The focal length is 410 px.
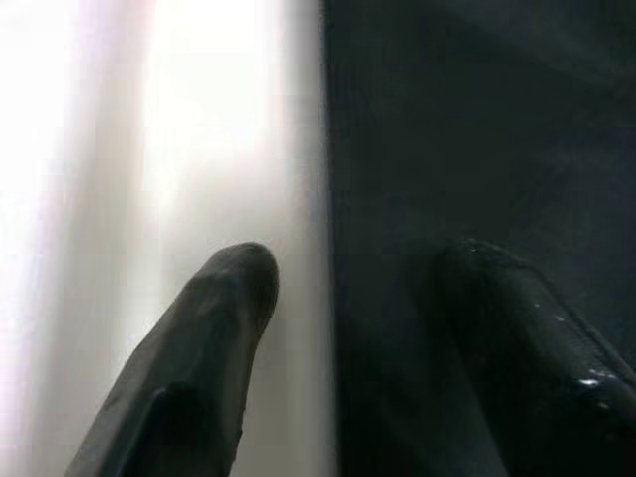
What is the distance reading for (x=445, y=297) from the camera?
0.289ft

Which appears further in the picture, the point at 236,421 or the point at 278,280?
the point at 278,280

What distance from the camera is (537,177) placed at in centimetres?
10.7

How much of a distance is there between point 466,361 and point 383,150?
2.31 inches

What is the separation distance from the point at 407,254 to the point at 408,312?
0.57 inches

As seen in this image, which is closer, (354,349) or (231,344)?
(231,344)

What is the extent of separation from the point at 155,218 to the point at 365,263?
0.214 feet

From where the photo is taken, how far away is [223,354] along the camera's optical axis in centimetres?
6.2

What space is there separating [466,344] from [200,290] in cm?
5.2

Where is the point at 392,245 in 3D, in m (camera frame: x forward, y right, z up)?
(0.103, 0.018, -0.002)

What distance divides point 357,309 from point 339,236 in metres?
0.020

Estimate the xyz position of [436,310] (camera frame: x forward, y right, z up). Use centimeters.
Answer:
(9.7, 2.8, -1.7)

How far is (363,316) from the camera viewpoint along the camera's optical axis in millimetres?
99

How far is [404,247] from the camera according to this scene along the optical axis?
4.03 inches

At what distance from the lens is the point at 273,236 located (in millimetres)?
115

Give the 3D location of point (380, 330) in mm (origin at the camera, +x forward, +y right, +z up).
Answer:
(98, 14, -22)

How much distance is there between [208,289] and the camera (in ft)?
0.231

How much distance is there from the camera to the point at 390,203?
0.106m

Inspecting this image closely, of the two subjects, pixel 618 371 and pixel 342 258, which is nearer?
pixel 618 371

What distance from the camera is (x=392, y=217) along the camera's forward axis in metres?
0.105
